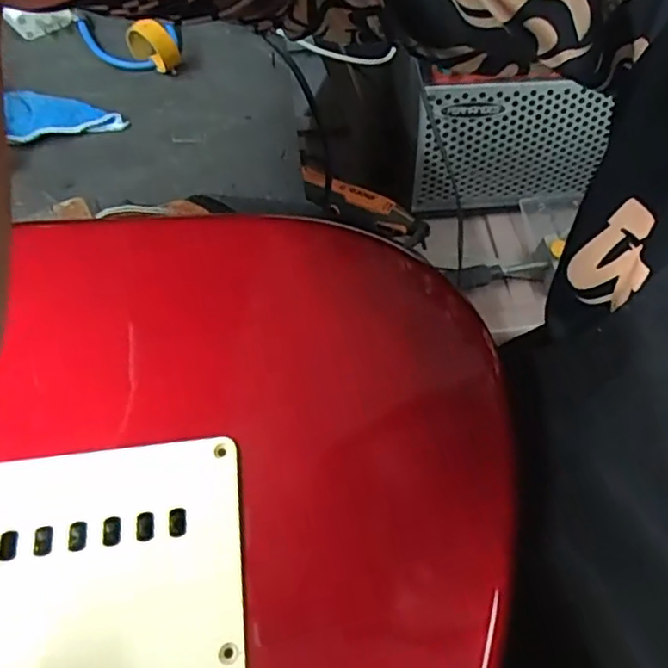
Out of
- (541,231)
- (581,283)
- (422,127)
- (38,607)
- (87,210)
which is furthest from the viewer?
(541,231)

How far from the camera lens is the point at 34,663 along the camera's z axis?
0.708 ft

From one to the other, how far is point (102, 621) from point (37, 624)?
2.0 centimetres

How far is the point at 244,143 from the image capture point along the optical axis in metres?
0.442

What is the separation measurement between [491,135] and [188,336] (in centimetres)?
59.8

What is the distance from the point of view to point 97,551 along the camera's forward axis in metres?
0.231

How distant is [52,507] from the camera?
0.773 feet

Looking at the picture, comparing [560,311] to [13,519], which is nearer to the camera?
[13,519]

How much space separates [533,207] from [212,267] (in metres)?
0.683

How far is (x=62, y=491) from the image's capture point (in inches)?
9.35

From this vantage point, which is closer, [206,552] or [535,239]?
[206,552]

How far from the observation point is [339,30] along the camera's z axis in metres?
0.297

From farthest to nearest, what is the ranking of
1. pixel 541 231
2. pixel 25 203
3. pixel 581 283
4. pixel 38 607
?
pixel 541 231 → pixel 25 203 → pixel 581 283 → pixel 38 607

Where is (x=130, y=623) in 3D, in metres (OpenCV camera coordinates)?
(-0.065, 0.093, 0.222)

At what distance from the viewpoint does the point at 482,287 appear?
31.63 inches

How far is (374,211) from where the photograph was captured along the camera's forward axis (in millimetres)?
845

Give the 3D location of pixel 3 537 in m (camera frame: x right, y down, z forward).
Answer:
(-0.110, 0.067, 0.232)

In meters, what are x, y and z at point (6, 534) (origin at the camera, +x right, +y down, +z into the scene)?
(-0.110, 0.066, 0.232)

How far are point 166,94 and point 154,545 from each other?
35.3 centimetres

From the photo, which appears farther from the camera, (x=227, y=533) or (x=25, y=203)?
(x=25, y=203)

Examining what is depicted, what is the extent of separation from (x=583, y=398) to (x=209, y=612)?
0.578ft

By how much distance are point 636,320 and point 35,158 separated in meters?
0.399

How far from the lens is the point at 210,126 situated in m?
0.450
